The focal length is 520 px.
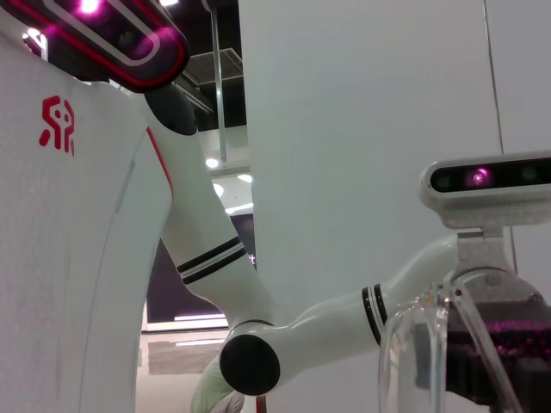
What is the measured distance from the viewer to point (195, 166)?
0.44 metres

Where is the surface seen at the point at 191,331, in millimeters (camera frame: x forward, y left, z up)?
(4430, 761, -1050)

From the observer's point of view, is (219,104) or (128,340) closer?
(128,340)

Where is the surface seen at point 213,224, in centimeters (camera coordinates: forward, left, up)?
(46.7, 6.1, -1.5)

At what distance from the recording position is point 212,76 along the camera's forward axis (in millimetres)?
3437

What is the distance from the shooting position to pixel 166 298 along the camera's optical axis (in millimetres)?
4516

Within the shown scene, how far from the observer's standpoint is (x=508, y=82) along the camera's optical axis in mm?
764

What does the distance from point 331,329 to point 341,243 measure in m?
0.29

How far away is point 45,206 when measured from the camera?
0.826 ft

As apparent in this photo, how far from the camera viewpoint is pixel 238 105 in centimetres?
350.2

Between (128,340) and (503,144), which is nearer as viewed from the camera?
(128,340)

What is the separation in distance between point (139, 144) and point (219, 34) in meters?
2.99

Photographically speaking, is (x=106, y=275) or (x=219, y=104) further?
(x=219, y=104)

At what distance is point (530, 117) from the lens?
75.2 cm

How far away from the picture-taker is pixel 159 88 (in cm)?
31.9

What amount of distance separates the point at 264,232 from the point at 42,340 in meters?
0.55

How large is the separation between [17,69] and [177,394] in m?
3.64
